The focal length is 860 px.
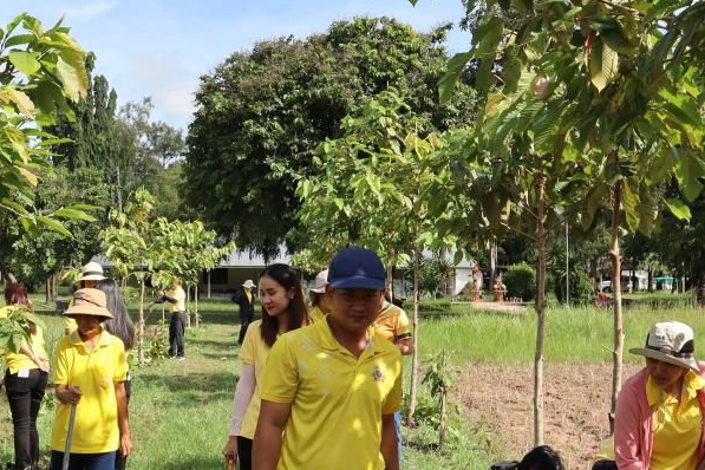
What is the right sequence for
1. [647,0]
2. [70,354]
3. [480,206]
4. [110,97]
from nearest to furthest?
[647,0], [70,354], [480,206], [110,97]

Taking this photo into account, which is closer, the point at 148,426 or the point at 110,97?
the point at 148,426

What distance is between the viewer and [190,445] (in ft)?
28.5

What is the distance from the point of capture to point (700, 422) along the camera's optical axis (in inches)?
165

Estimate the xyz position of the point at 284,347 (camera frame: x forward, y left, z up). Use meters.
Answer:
(3.44, 0.28, -0.46)

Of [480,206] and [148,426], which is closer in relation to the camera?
[480,206]

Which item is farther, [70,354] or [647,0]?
[70,354]

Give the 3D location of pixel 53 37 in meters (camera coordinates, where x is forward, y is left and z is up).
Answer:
(2.98, 1.07, 0.71)

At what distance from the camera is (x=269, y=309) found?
15.5 feet

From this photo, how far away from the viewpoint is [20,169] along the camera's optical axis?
349 centimetres

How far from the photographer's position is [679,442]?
416 cm

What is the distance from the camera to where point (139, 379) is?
44.4 ft

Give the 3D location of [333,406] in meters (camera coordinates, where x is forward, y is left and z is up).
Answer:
(3.41, 0.08, -0.69)

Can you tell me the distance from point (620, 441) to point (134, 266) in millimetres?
14118

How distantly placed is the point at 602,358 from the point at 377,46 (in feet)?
43.5

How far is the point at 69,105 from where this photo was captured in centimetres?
329

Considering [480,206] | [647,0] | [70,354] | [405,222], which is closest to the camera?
[647,0]

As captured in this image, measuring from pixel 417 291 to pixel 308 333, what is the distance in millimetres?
7027

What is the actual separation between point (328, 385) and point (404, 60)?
24.6 m

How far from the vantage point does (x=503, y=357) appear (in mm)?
17162

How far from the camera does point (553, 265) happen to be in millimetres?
51525

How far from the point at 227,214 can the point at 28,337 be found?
77.1ft

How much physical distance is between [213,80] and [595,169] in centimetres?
2404
